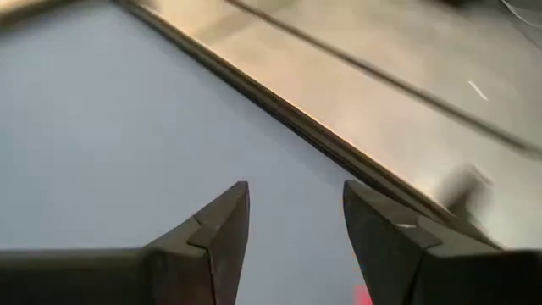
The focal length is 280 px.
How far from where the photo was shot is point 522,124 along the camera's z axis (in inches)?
54.82

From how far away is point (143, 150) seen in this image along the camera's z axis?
32.9cm

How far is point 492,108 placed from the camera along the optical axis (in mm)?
1458

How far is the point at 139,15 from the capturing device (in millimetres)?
512

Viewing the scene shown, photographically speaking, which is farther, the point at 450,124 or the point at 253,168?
the point at 450,124

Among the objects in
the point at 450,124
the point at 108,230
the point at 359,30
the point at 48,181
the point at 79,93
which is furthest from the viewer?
the point at 359,30

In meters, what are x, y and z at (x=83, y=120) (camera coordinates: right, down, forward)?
(-0.246, -0.039, 0.359)

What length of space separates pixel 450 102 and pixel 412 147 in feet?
1.604

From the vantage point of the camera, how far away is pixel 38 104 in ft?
1.243

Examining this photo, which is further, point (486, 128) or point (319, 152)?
point (486, 128)

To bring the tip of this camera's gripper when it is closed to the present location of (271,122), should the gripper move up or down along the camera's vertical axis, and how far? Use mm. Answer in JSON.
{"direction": "up", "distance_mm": 54}

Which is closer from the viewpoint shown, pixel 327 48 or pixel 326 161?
pixel 326 161

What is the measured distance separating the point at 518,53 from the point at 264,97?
7.087 feet

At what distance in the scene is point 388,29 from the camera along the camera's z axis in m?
1.912

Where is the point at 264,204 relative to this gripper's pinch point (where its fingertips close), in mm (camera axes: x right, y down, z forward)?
(-16, 38, 175)

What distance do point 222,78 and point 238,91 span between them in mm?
38

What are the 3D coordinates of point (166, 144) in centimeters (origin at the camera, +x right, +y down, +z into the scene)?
(-12.6, -0.7, 33.3)

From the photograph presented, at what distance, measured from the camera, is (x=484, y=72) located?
1631 mm

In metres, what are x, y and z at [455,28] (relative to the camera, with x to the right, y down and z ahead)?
(1.307, -0.857, 1.909)

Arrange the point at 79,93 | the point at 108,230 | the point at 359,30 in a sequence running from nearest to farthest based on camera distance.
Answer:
the point at 108,230, the point at 79,93, the point at 359,30

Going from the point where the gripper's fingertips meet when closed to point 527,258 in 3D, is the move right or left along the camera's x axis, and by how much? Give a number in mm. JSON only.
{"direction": "right", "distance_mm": 26}

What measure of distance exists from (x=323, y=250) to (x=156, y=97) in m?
0.295

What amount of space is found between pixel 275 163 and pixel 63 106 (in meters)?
0.308

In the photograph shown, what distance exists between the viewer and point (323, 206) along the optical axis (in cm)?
28.2

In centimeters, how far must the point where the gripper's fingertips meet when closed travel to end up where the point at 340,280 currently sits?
17.1

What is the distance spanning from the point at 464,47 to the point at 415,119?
2.828 feet

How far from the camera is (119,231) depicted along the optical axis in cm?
27.0
